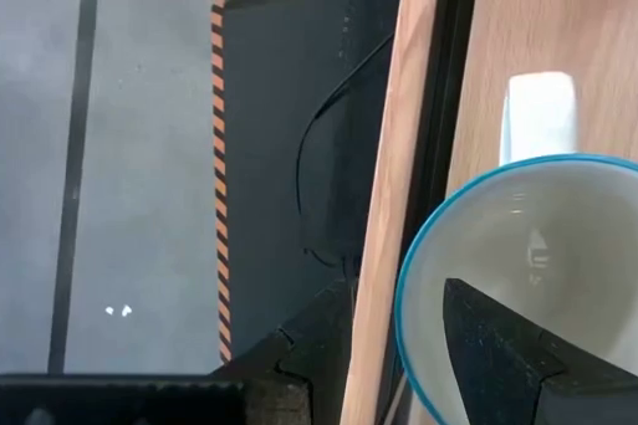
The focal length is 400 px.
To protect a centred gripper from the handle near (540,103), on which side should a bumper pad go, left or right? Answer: right
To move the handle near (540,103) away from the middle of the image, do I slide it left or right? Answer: right
